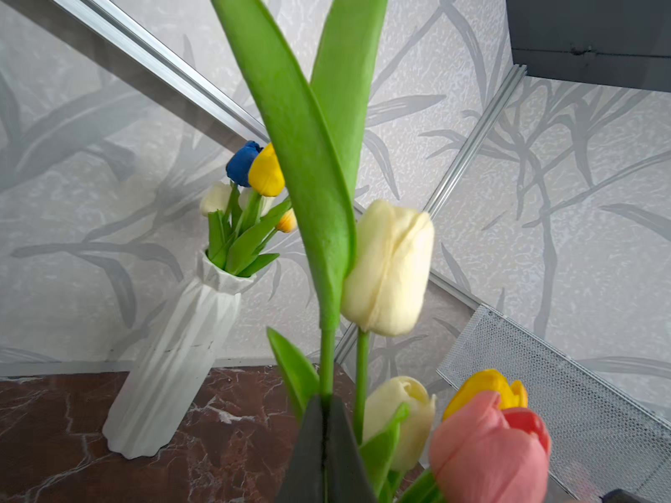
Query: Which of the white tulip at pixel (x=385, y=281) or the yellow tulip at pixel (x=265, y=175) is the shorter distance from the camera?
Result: white tulip
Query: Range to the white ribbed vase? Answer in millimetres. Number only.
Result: 305
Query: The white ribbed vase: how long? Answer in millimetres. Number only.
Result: 238
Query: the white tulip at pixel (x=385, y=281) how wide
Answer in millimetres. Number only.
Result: 25
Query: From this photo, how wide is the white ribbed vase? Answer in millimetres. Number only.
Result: 75
